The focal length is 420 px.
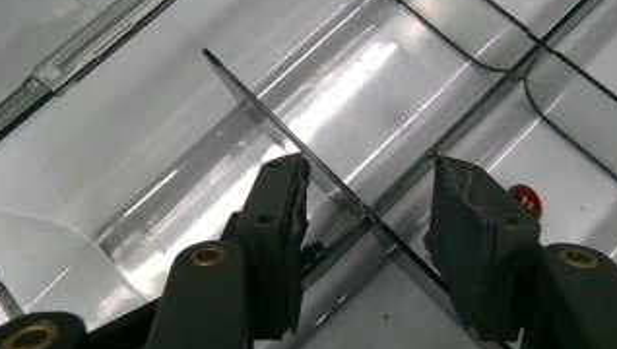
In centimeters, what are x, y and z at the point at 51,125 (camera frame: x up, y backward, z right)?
(1.6, -14.2, -8.3)

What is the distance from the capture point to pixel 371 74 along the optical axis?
13.0cm

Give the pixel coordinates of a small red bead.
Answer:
(520, 196)

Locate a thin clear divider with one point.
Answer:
[259,101]

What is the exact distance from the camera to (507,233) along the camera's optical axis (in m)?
0.059

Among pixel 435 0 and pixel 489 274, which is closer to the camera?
pixel 489 274

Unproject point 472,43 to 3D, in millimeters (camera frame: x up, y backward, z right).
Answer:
(40, -126, 50)

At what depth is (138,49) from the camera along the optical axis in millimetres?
145

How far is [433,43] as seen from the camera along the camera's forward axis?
130 millimetres

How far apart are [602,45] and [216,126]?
0.120 metres

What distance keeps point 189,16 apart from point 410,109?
0.265 feet

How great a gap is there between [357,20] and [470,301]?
0.324 ft

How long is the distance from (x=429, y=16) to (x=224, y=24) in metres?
0.067

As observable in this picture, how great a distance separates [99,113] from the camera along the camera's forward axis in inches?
5.54

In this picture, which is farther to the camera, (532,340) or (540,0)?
(540,0)

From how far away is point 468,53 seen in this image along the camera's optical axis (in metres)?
0.126

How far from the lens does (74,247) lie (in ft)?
0.422

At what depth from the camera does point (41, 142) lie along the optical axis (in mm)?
141
